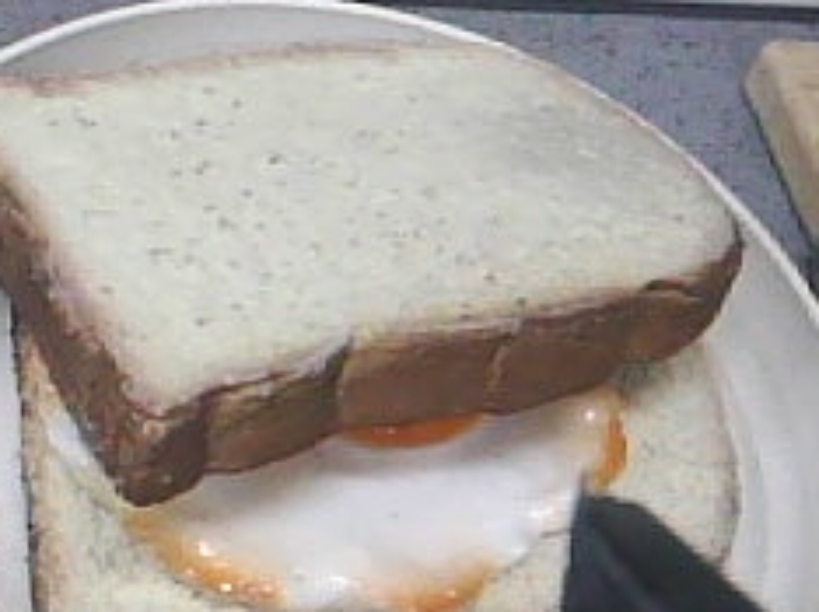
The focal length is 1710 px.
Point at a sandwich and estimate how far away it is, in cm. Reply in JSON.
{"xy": [355, 302], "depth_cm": 28.7}
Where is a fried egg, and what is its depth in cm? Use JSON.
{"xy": [393, 519], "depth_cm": 29.8}
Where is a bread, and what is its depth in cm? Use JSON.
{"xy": [253, 257], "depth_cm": 29.4}
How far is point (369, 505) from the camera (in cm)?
29.9
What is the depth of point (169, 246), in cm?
29.4
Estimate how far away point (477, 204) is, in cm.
31.8
